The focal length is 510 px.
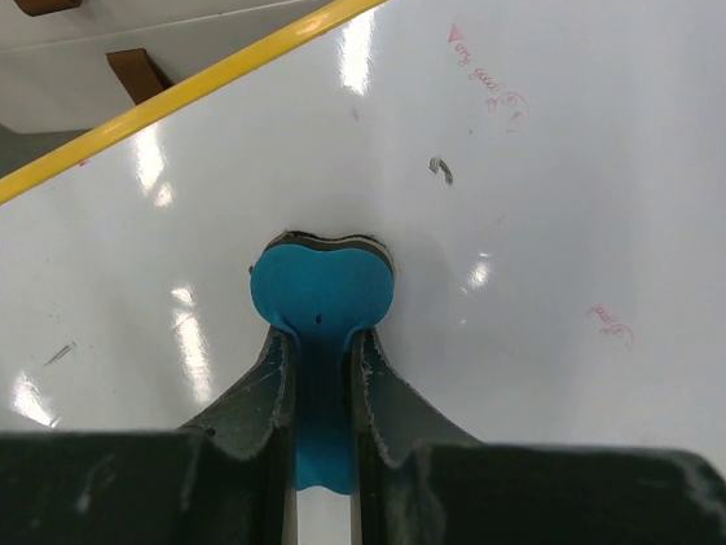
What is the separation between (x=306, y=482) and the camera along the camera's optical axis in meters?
0.130

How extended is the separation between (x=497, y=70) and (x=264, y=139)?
0.070 m

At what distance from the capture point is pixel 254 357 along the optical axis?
154mm

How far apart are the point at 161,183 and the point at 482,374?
0.380 feet

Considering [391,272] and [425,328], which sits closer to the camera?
[391,272]

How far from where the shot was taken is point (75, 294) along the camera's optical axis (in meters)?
0.141

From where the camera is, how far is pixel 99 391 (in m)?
0.148

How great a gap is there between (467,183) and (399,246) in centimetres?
2.8

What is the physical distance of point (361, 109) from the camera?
5.68 inches

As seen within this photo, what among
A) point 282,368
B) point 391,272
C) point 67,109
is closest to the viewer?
point 282,368

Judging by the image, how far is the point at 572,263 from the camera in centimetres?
16.3

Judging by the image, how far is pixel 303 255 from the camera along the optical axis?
0.125m

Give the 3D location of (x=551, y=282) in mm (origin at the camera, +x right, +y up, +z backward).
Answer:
(60, -3, -164)

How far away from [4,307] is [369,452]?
0.128m

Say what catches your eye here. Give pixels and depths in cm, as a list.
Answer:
- blue eraser (319,290): 12.6 cm
- small dark stroke (443,168): 15.1 cm

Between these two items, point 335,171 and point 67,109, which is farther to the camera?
point 67,109

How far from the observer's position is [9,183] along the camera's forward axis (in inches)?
5.34

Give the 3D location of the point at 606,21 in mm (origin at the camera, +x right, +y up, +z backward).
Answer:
(70, 73, -147)
